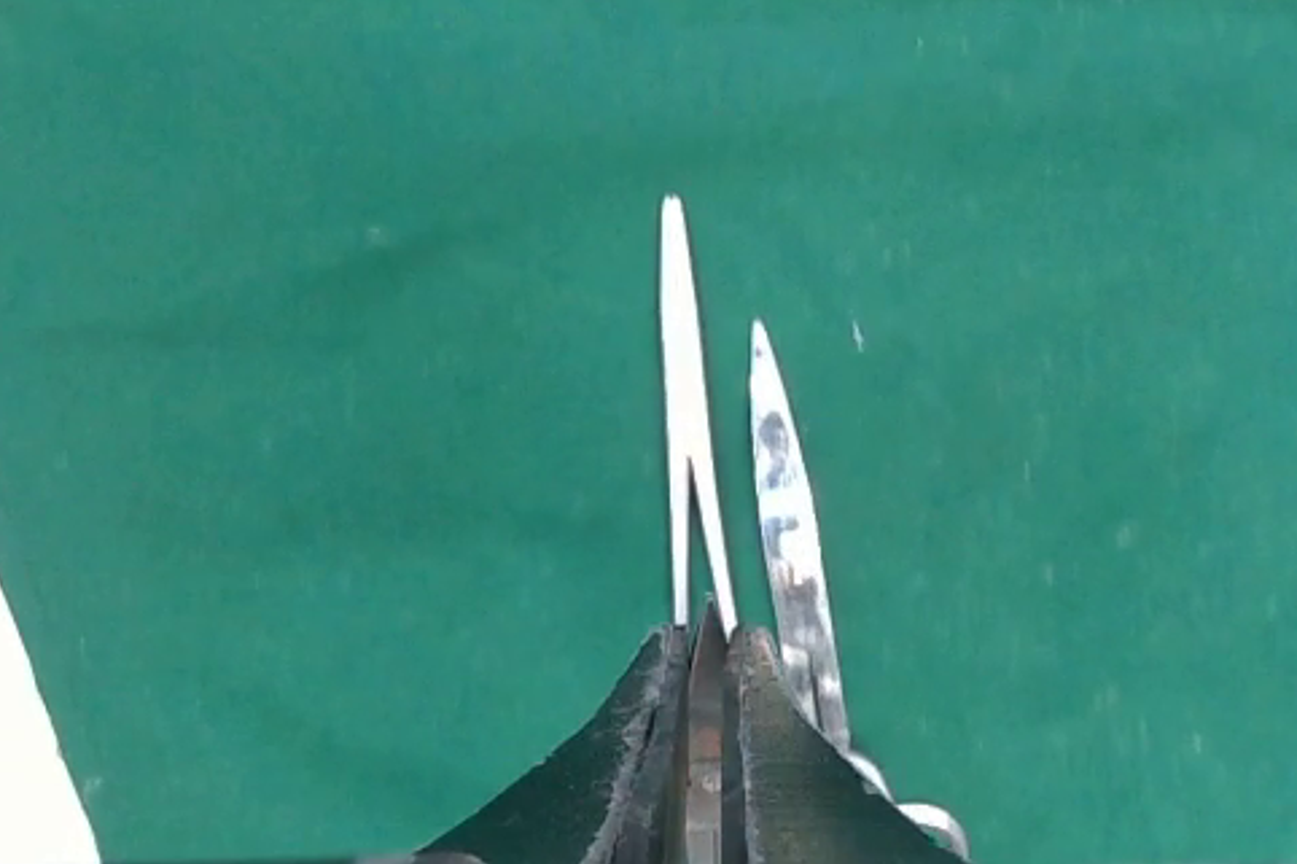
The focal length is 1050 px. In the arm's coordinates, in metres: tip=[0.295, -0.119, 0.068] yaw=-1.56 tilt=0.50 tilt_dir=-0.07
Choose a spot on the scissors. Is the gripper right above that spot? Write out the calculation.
Scissors: pixel (784, 480)
Spot straight below the gripper: (714, 505)
Offset right in the picture ~ 0.013 m
Offset up in the picture ~ 0.005 m
Picture right, in the arm's axes = (cos(yaw), sin(yaw)) = (cos(-1.56), sin(-1.56)) = (0.011, -1.000)
Picture up, in the arm's axes = (-sin(yaw), cos(yaw)) = (1.000, 0.011)
Move = offset right * picture right + offset up * picture up = 0.013 * (0.011, -1.000) + 0.005 * (1.000, 0.011) = (0.005, -0.013) m
Target = tip + move = (0.295, -0.119) + (0.005, -0.013) = (0.300, -0.132) m
Distance to move = sqrt(0.005**2 + (-0.013)**2) = 0.014 m
Lined up (within 0.02 m)? 0.014 < 0.02, so yes
